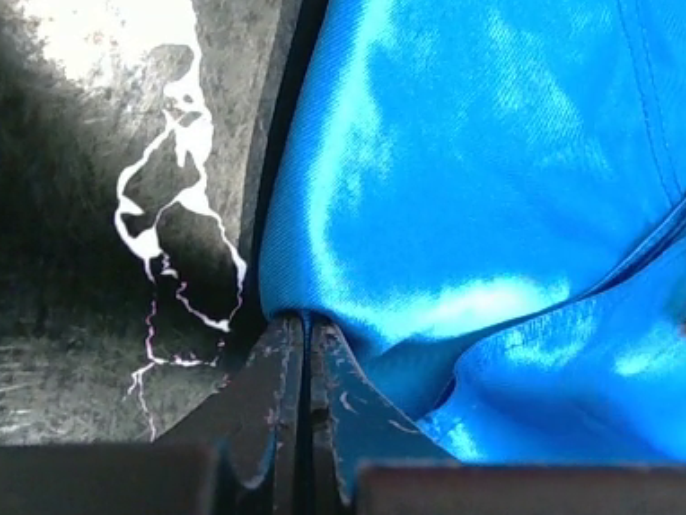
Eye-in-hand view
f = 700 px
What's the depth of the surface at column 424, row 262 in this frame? 159 mm.
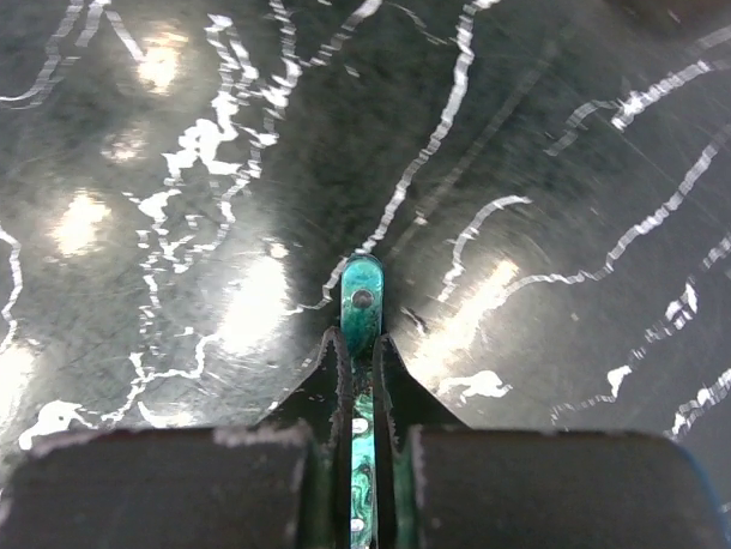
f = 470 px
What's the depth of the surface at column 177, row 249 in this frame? 139 mm.
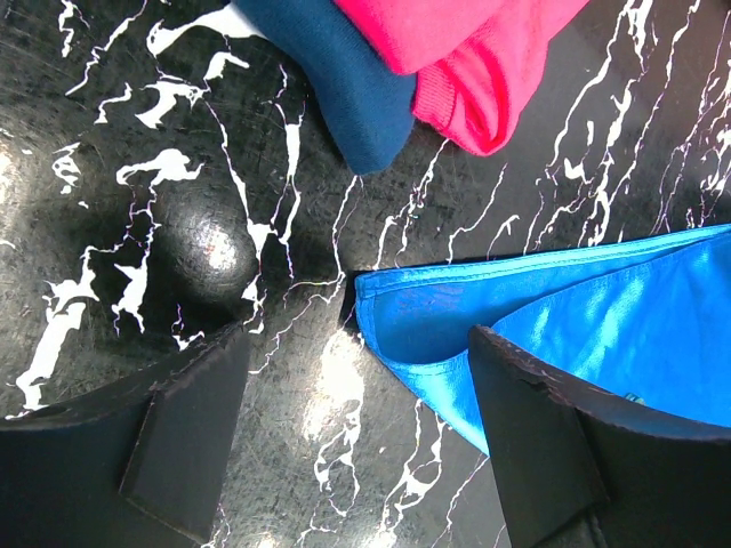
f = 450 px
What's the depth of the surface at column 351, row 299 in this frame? 174 mm.
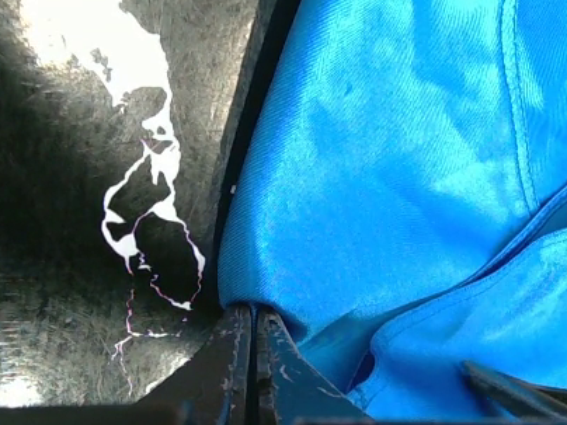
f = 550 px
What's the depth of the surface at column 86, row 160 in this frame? 110 mm.
